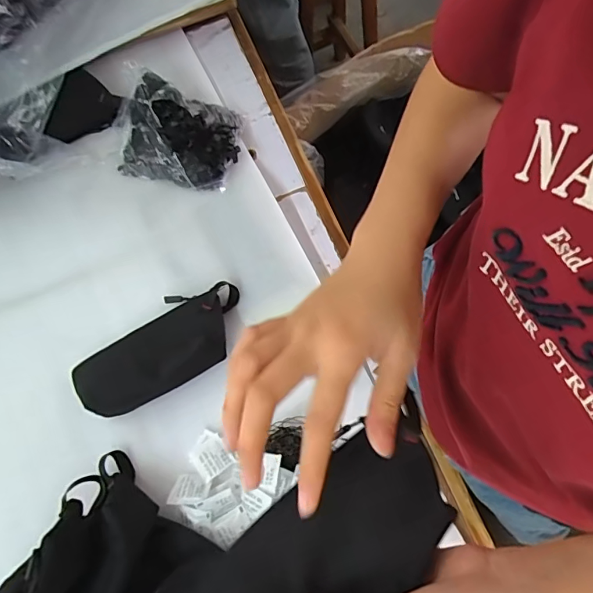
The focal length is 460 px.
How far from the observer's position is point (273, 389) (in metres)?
0.24

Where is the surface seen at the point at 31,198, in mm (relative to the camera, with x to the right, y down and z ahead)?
(-337, -125, 604)

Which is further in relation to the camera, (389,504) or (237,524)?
(237,524)

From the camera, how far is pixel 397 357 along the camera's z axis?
10.03 inches

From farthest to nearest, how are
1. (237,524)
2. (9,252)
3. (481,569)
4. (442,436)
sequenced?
(9,252) → (237,524) → (442,436) → (481,569)

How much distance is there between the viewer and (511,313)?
269 mm

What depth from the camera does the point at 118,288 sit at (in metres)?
0.60

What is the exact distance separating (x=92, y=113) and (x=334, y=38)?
1.05m

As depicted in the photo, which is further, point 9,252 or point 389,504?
point 9,252

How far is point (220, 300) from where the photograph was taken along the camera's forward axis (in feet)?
1.83

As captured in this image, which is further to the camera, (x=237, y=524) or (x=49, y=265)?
(x=49, y=265)

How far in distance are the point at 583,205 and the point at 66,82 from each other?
0.65m

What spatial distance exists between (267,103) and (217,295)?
0.992ft

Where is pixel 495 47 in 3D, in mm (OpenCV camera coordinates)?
(122, -153, 276)

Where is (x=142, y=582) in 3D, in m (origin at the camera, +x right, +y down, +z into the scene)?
(-0.146, 0.274, 0.445)

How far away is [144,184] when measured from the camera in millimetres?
631

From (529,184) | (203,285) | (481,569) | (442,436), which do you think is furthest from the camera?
(203,285)

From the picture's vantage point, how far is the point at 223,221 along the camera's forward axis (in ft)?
1.95

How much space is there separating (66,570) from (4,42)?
59.1 cm

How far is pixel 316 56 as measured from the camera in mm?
1404

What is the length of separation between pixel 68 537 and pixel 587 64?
21.33 inches

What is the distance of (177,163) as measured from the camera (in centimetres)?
60.3

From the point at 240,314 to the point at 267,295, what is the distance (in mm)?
40
